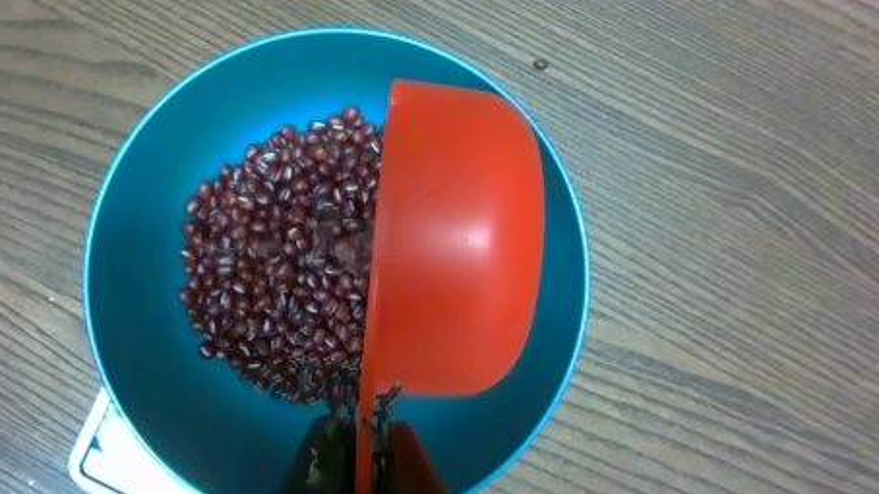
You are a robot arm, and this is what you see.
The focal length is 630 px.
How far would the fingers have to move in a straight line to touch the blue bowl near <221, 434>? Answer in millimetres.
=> My estimate: 155 millimetres.
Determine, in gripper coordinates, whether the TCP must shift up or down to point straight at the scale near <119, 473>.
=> For pointing at the scale near <119, 473>, the required vertical shift in gripper coordinates is down.
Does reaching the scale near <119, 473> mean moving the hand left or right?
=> That's left.
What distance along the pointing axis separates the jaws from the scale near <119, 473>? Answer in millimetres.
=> The scale near <119, 473>: 137 millimetres.
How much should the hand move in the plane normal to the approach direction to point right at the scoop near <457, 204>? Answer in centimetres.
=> In the gripper's own frame, pointing the fingers straight at the scoop near <457, 204> calls for a shift of 1.3 centimetres right and 3.1 centimetres up.
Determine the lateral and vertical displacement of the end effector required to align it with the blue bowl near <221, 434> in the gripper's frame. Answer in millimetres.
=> It's 58 millimetres left and 97 millimetres down in the gripper's frame.
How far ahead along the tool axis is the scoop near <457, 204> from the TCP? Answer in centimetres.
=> Approx. 2.2 centimetres.
